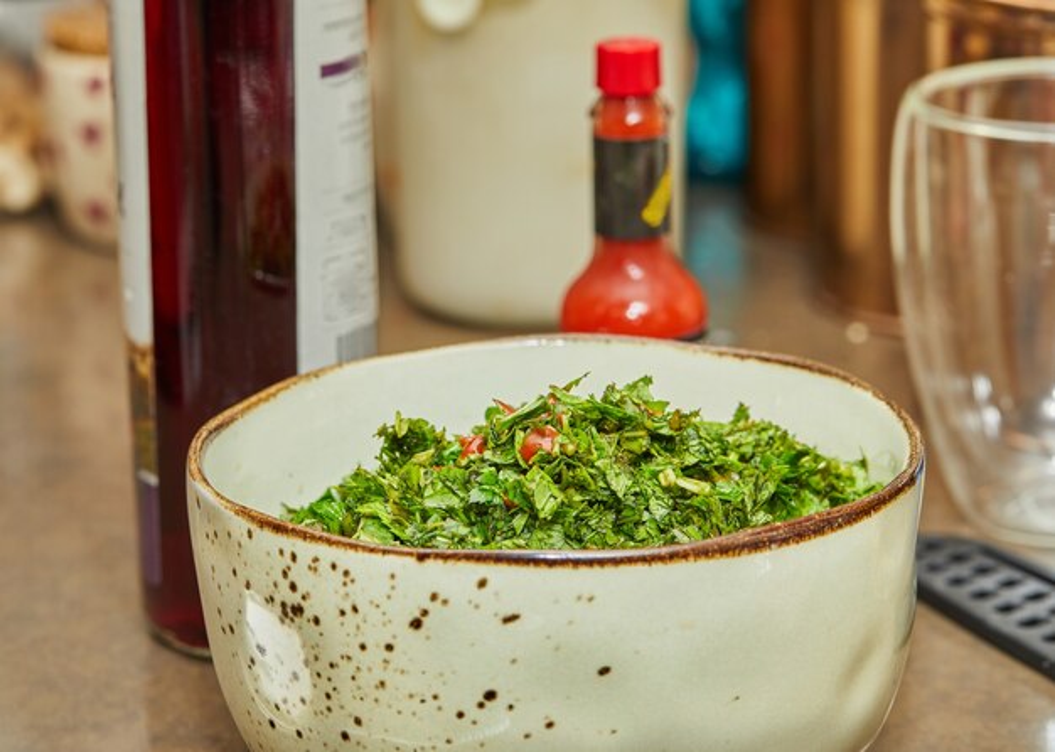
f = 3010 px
What's the straight distance from the bottle label at pixel (631, 188) over to the hot sauce bottle at pixel (632, 211)? Estimated: 0.7 cm.
Length of the straight line joining the red bottle cap at pixel (627, 66) and the chopped green herbs at pixel (580, 478)? Somewhere around 16.1 cm.
distance camera the bottle label at pixel (631, 188) Approximately 89.7 cm.
Of the hot sauce bottle at pixel (632, 211) and the chopped green herbs, which sits deeper in the scene? I think the hot sauce bottle.
From the camera, how far is the red bottle cap at pixel (627, 66)? It's roughly 88.3 cm from the lens.
